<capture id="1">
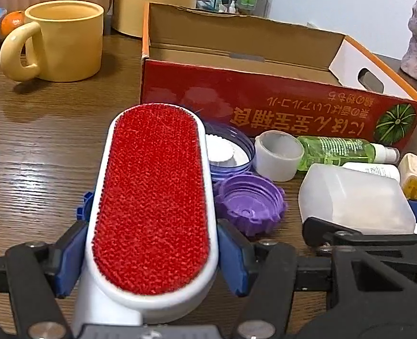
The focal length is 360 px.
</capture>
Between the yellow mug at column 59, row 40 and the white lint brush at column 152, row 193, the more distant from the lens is the yellow mug.
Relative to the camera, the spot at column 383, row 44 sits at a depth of 1110 mm.
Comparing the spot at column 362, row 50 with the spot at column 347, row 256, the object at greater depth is the spot at column 362, row 50.
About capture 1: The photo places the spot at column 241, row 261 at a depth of 110 mm.
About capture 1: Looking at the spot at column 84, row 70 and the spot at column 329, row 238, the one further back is the spot at column 84, row 70.
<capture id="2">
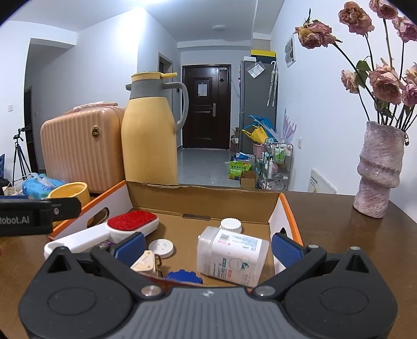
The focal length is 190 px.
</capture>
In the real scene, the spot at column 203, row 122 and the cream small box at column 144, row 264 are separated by 4513 mm, point to point.
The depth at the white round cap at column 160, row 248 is 288 mm.
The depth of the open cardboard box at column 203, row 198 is 379 mm.
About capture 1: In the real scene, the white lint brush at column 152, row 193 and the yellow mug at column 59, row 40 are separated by 280 mm, point to point.
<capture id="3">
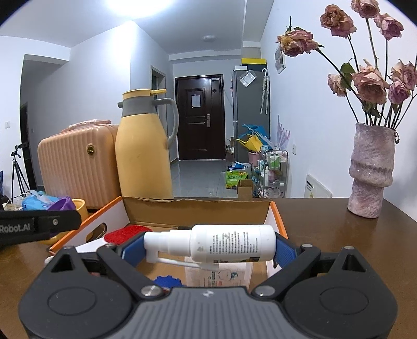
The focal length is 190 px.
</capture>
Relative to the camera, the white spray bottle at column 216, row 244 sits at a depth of 116 mm.
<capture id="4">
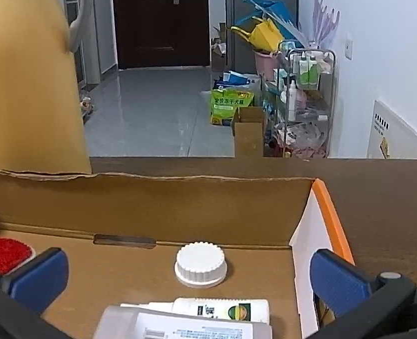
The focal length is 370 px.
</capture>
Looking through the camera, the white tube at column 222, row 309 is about 244 mm away.
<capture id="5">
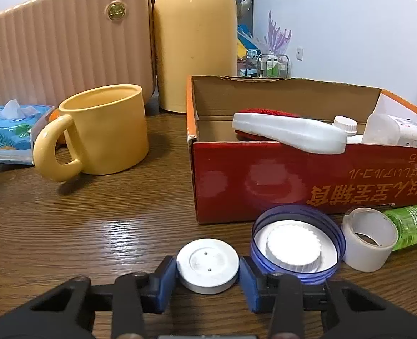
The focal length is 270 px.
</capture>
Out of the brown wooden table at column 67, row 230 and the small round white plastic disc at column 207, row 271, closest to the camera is the small round white plastic disc.
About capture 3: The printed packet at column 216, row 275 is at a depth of 219 mm.
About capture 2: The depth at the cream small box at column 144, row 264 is 218 mm.
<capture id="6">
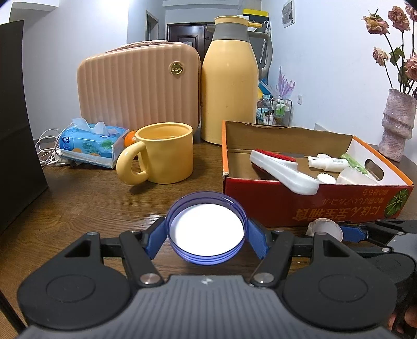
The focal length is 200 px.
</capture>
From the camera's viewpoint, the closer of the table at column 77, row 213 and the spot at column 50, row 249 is the spot at column 50, row 249.
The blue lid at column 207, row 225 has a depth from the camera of 153 mm.
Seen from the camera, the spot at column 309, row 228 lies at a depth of 192 mm.
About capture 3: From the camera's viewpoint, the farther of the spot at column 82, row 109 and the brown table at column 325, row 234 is the spot at column 82, row 109.
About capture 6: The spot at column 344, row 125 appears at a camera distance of 1020 mm.
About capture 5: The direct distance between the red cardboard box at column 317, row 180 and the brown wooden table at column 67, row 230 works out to 203 mm.
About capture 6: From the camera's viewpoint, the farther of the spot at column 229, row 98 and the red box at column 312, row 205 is the spot at column 229, row 98.
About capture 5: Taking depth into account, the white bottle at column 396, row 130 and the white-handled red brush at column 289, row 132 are 180 mm apart.
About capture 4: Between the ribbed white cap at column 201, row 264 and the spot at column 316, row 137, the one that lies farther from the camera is the spot at column 316, row 137.
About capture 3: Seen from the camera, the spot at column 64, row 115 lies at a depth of 2507 mm.
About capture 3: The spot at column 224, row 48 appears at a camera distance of 3474 mm.
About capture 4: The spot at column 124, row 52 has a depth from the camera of 4426 mm.
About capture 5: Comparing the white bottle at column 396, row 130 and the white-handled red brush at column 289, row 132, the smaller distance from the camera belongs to the white-handled red brush.
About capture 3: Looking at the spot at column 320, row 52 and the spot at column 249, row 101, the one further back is the spot at column 249, row 101.
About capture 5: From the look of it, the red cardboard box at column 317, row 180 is 184 mm from the camera.
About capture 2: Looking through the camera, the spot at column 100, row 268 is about 70 mm away.
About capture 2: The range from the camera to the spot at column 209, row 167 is 3383 mm.
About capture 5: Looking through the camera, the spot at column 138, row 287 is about 96 mm away.
